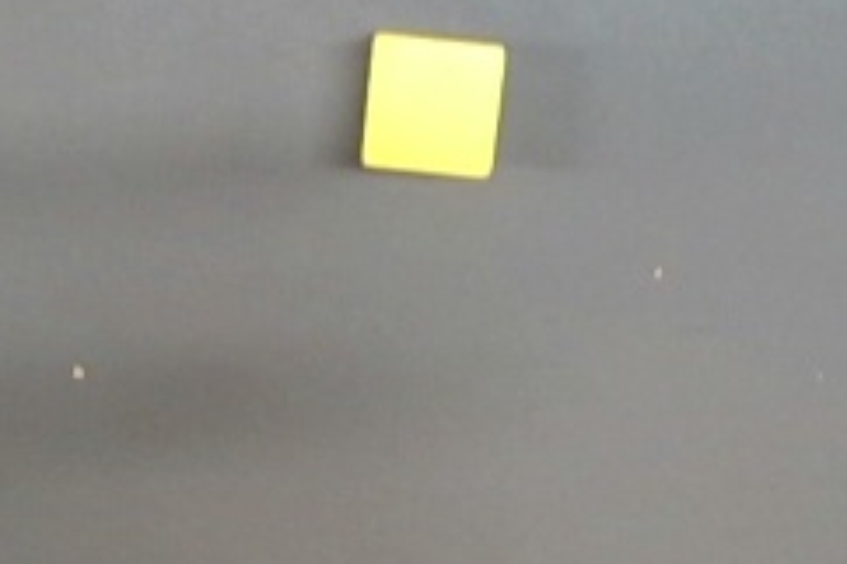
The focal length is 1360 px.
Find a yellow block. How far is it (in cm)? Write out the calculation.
Position in the image: (435, 89)
Edge pixels: (427, 174), (440, 38)
Size in the image = sqrt((440 - 427)^2 + (174 - 38)^2) = 137 px
Actual size ≈ 5.1 cm
Depth = focal length * actual size / size in the image = 1360 * 5.1 / 137 = 50.6 cm
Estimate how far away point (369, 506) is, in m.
0.581
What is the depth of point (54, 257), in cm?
56.6
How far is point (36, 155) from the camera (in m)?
0.560
